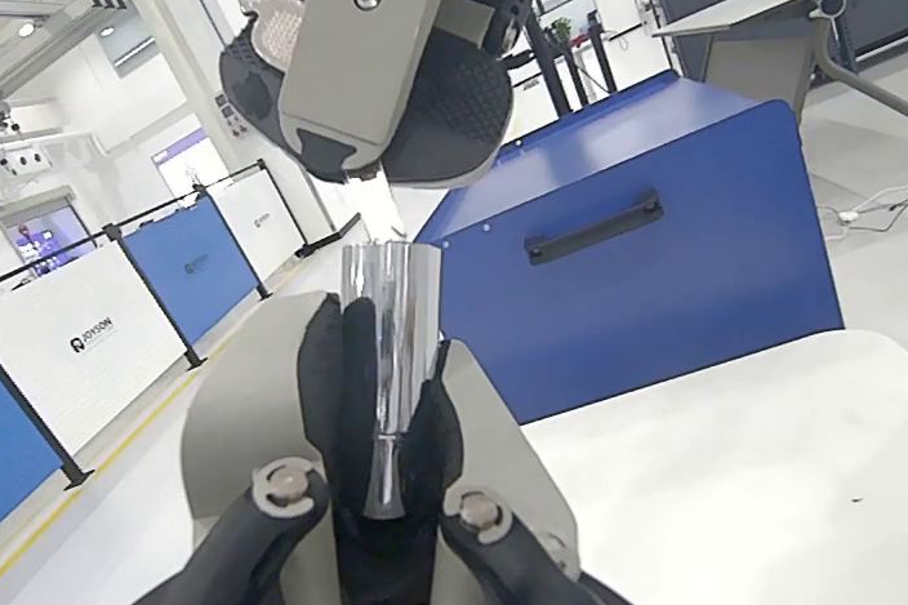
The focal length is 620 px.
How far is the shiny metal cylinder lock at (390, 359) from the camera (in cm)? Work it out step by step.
Physical size ≈ 5.1 cm
Opposite edges: (390, 240), (390, 517)
Size in pixels = 517 - 240 = 277 px
Distance from the camera = focal length · physical size / size in pixels = 620 · 5.1 / 277 = 11.4 cm
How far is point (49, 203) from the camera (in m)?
6.221
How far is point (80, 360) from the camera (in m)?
3.752
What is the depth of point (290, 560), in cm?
7.9
